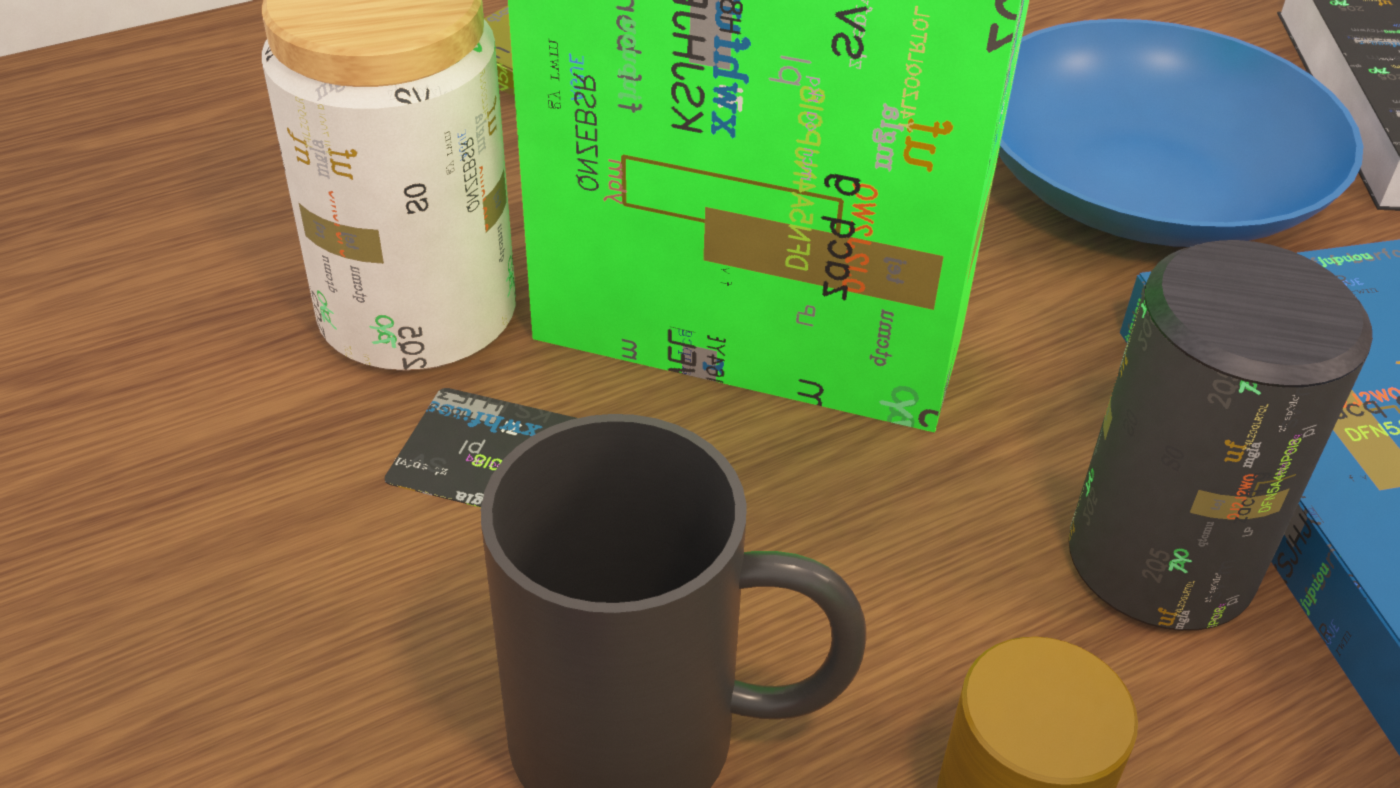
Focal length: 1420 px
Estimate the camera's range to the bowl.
704 millimetres, roughly.
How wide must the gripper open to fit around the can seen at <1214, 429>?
Probably around 64 millimetres.
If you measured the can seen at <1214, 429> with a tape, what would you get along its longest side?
Approximately 132 millimetres.
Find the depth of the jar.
Somewhere near 499 millimetres.
